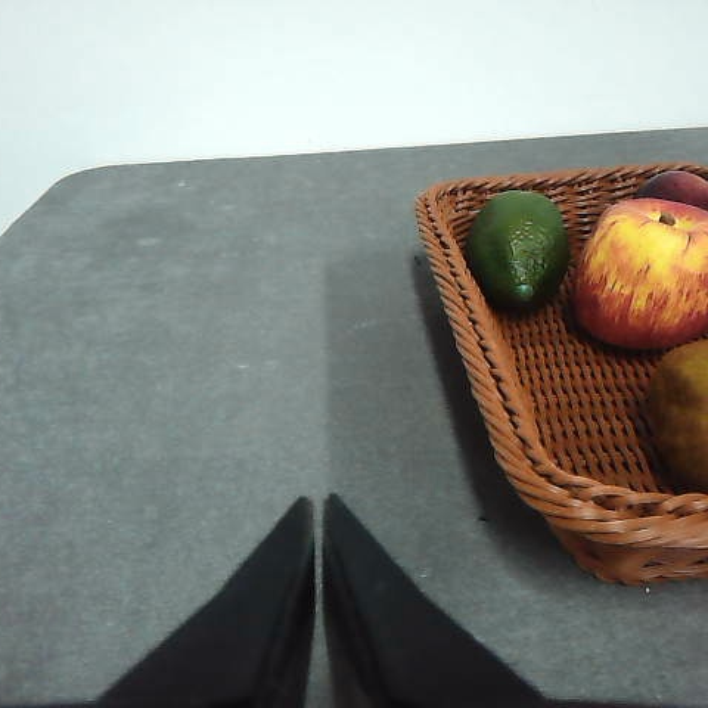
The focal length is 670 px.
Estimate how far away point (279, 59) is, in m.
0.65
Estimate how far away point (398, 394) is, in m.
0.34
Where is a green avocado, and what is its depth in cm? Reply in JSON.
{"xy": [516, 244], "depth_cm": 35.7}
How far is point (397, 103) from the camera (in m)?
0.68
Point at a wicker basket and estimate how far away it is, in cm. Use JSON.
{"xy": [559, 394], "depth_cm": 31.8}
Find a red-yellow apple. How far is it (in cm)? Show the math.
Position in the image: (657, 261)
Edge pixels: (636, 346), (672, 202)
Apparent span = √((672 - 636)² + (346 - 202)²) = 148 px
Actual span ≈ 7.3 cm
Distance from the camera = focal length × actual span / apparent span = 670 × 7.3 / 148 = 33.0 cm
